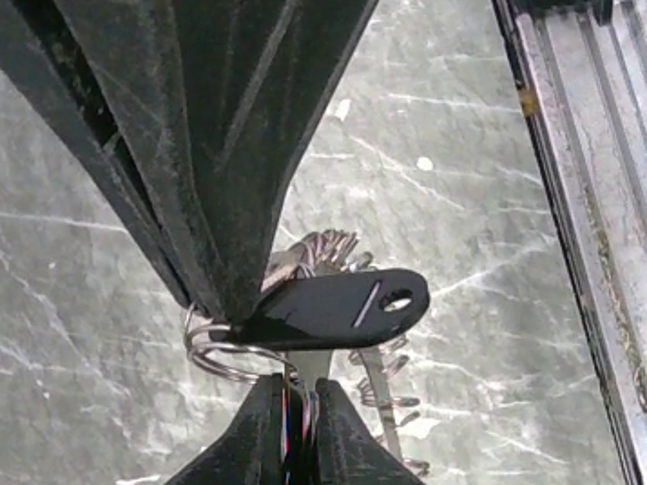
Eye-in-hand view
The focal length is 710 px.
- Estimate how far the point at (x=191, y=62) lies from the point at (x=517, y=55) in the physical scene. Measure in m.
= 0.451
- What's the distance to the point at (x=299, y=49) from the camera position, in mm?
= 129
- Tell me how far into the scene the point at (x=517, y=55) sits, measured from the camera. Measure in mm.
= 516
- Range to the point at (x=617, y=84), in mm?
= 492
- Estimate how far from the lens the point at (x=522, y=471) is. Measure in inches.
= 16.8
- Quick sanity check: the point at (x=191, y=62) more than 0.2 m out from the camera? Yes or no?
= No.
